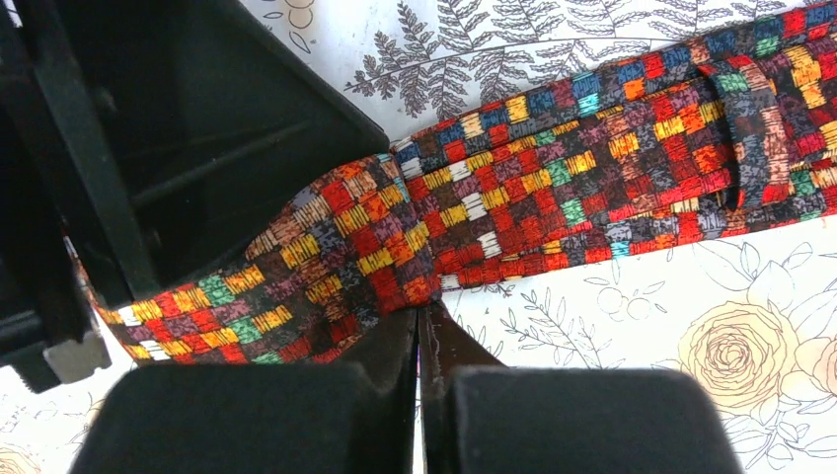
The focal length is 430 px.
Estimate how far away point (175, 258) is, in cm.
9.3
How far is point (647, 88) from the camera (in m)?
0.13
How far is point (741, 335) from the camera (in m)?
0.15
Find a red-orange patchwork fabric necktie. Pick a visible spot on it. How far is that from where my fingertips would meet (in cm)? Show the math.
Where the fingertips would meet: pixel (420, 294), depth ≈ 14.9 cm
Red-orange patchwork fabric necktie: pixel (666, 150), depth ≈ 13.0 cm
Forward = object depth − fingertip depth = 13.0 − 14.9 = -1.9 cm
Right of the fingertips ≈ 7.6 cm
Down from the fingertips ≈ -4.6 cm
Distance = √(forward² + right² + down²) = √((-1.9)² + 7.6² + (-4.6)²) = 9.1 cm
